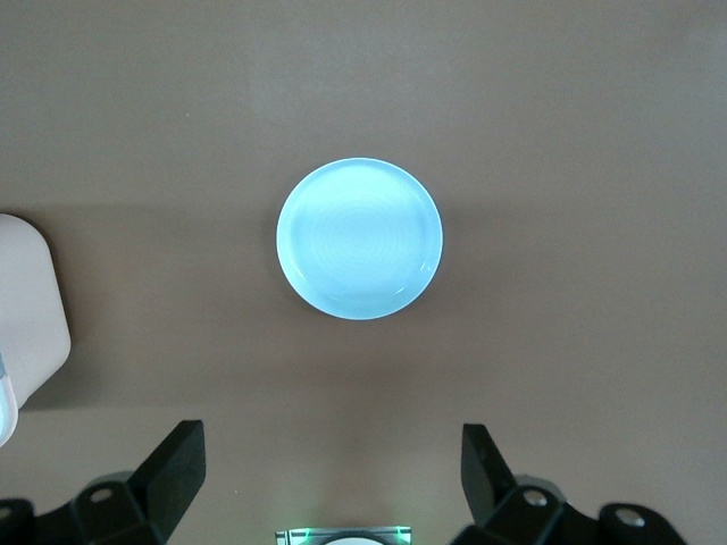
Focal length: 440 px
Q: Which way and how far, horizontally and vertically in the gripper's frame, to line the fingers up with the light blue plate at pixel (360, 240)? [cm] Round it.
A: right 1, then up 6
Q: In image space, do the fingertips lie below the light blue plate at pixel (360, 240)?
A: yes
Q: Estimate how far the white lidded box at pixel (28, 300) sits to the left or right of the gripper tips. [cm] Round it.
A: left 33
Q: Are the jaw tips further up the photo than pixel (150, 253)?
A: no
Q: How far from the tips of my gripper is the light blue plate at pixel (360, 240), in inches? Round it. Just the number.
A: 14
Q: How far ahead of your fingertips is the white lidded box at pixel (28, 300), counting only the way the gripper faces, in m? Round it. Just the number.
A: 0.28
